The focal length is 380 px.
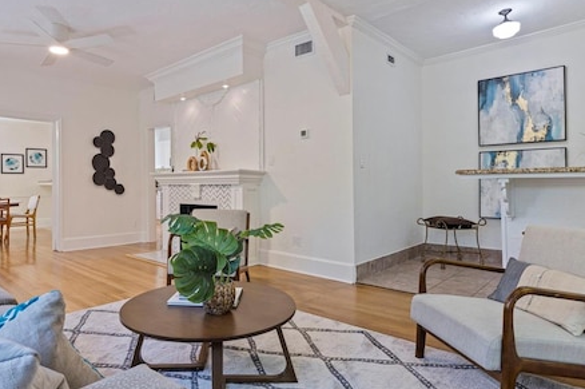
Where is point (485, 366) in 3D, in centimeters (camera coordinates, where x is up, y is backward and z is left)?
(-76, -187, -84)

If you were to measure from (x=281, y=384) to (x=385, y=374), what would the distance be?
588mm

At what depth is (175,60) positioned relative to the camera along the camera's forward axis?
5035 mm

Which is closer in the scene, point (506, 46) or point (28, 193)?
point (506, 46)

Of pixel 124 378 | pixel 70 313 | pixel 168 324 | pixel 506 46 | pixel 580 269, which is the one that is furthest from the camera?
pixel 506 46

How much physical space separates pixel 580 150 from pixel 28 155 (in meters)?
10.5

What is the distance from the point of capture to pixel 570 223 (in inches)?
143

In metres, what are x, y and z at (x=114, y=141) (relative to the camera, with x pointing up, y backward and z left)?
(0.93, -6.31, 3.12)

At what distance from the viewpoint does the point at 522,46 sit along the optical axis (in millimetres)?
4888

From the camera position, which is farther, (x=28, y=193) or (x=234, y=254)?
(x=28, y=193)

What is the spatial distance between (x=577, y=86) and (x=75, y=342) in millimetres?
5444

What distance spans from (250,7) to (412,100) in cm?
272

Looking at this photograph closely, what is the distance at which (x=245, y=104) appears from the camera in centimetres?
497

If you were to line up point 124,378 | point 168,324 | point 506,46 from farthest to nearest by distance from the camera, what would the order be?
point 506,46 → point 168,324 → point 124,378

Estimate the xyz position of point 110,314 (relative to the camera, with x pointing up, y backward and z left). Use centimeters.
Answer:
(-96, -292, 146)

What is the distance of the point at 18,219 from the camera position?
847 cm

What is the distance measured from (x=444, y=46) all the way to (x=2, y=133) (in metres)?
9.34

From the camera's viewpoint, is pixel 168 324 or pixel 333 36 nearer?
pixel 168 324

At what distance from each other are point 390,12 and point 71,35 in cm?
335

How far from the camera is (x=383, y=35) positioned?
4531mm

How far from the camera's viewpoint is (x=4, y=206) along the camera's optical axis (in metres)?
6.14

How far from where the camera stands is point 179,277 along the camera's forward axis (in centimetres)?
174

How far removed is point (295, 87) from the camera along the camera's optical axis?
4.51 metres
